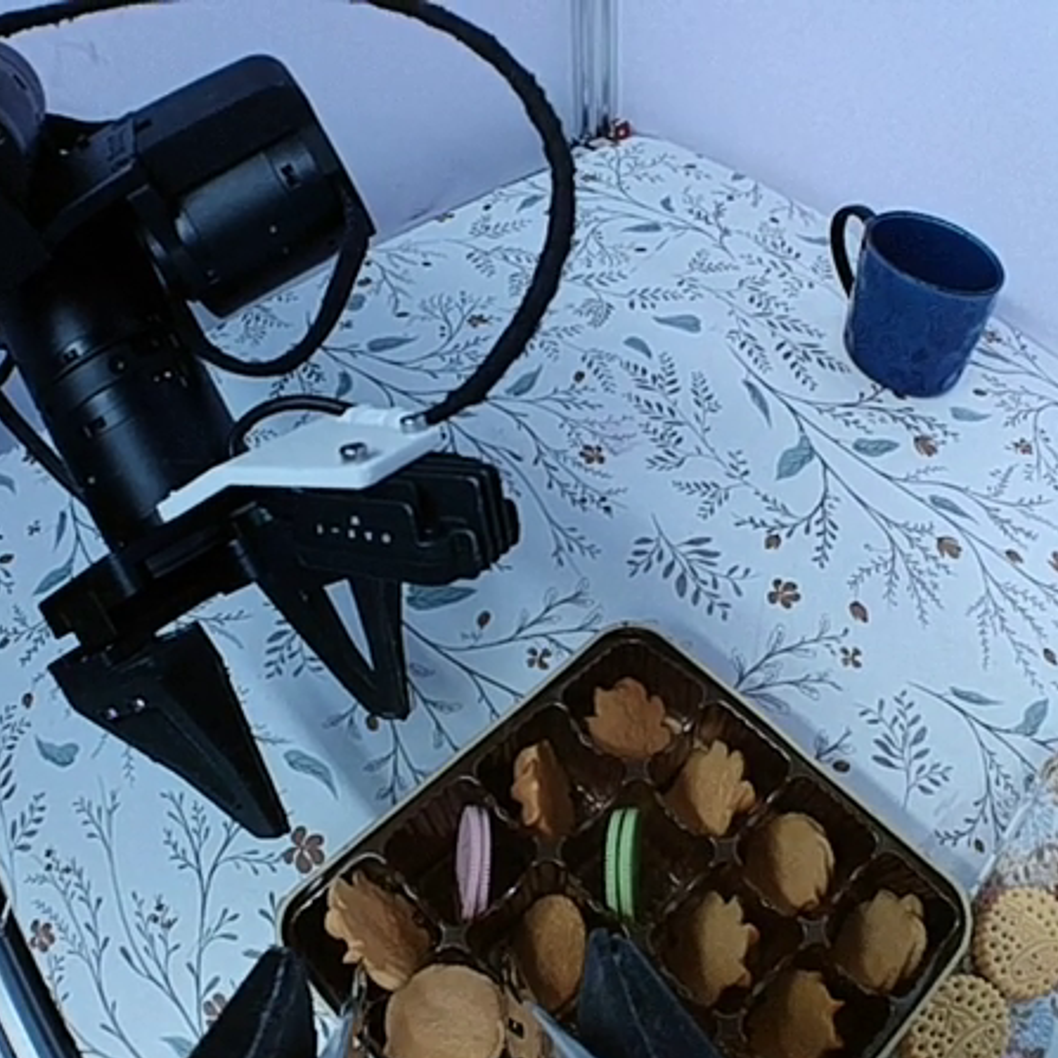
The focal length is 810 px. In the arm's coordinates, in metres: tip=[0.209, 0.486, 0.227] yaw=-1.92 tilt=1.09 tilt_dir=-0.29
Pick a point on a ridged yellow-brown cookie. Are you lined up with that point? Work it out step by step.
Ridged yellow-brown cookie: at (950, 1052)
Where the gripper would land if lowered vertically: (506, 1040)
Error right in the image ≈ 0.165 m
Error up in the image ≈ -0.030 m
Image right, in the arm's axes = (cos(yaw), sin(yaw)) = (cos(-1.92), sin(-1.92)) = (-0.342, -0.940)
Image up, in the arm's axes = (-sin(yaw), cos(yaw)) = (0.940, -0.342)
Move = error right × image right + error up × image up = 0.165 × (-0.342, -0.940) + (-0.030) × (0.940, -0.342) = (-0.085, -0.145) m
Target = tip + move = (0.209, 0.486) + (-0.085, -0.145) = (0.124, 0.341) m
Distance to move = √((-0.085)² + (-0.145)²) = 0.168 m
Lined up (within 0.02 m)? 0.168 ≥ 0.02, so no
